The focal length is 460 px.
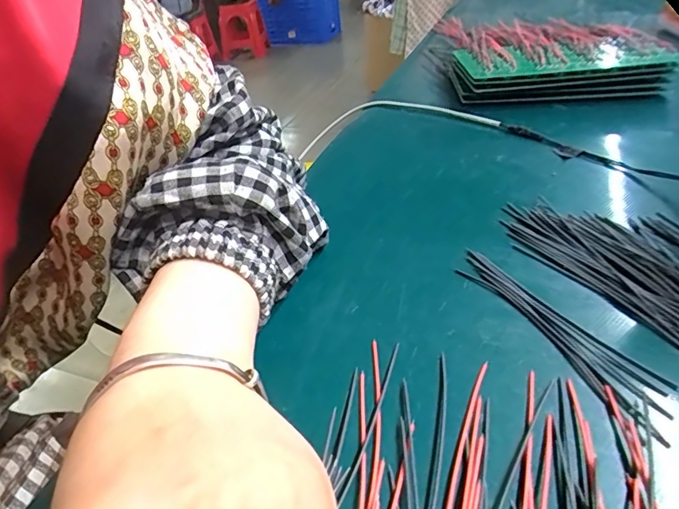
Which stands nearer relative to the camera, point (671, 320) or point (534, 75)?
point (671, 320)

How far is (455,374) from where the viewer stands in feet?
0.719

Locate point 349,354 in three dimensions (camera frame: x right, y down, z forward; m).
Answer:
(0.004, 0.050, 0.234)

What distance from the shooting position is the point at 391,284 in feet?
0.881

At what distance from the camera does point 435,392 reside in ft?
0.691

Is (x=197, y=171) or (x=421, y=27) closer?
(x=197, y=171)

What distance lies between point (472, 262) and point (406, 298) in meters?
0.049

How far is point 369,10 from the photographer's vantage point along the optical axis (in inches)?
90.91

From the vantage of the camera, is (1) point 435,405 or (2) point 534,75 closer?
(1) point 435,405

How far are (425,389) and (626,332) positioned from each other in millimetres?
106

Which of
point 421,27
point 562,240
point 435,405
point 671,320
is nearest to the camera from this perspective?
point 435,405

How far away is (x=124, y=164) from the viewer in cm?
19.9

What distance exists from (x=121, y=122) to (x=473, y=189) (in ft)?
0.788

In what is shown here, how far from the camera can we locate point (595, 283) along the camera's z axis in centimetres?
25.9

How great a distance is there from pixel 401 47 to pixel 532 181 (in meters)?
1.286

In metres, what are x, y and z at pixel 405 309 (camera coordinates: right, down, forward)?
(0.035, 0.030, 0.253)

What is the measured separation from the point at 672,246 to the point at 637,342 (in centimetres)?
7.9

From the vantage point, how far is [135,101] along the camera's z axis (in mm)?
200

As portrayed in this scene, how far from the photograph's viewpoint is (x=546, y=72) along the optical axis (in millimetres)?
442

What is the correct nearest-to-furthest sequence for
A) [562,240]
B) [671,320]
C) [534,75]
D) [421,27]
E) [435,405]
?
[435,405] → [671,320] → [562,240] → [534,75] → [421,27]

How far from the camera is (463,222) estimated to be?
0.310 meters

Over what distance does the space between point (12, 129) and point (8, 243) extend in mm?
53

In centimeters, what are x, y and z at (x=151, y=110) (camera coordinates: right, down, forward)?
(-8.8, -6.8, 21.2)
